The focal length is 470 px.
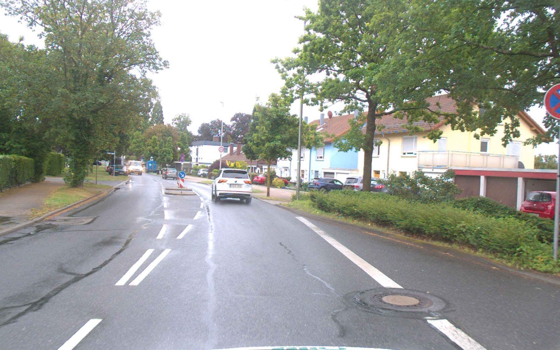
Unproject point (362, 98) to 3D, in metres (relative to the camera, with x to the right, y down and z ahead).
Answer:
(3.41, -3.08, 20.68)

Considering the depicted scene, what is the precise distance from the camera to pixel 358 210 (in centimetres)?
1407

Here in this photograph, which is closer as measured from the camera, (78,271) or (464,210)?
(78,271)

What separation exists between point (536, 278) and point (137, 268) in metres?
6.19

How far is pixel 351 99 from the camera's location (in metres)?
23.3

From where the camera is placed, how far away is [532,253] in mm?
7991

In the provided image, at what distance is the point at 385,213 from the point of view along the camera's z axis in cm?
1240

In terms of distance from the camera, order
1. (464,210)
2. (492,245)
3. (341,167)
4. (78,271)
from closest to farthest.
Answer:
(78,271)
(492,245)
(464,210)
(341,167)

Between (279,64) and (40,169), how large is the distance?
23367 millimetres

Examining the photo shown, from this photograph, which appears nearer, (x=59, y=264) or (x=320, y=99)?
(x=59, y=264)

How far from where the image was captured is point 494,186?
27.9 m

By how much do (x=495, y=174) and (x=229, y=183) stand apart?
15921 mm

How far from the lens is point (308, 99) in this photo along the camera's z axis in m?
22.1

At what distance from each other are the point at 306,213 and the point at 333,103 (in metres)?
6.68

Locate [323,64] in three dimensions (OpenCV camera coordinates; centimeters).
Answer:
(155, -410, 1889)

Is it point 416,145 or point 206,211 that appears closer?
point 206,211

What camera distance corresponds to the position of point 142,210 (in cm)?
1770

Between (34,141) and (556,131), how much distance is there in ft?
112

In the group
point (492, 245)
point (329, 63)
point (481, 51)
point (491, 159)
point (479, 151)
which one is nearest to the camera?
point (492, 245)

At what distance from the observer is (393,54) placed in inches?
464

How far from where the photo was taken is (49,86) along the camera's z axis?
1016 inches

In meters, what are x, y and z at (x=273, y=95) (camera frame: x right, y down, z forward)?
(-0.74, -4.85, 31.46)

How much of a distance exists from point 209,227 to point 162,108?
18.9 m
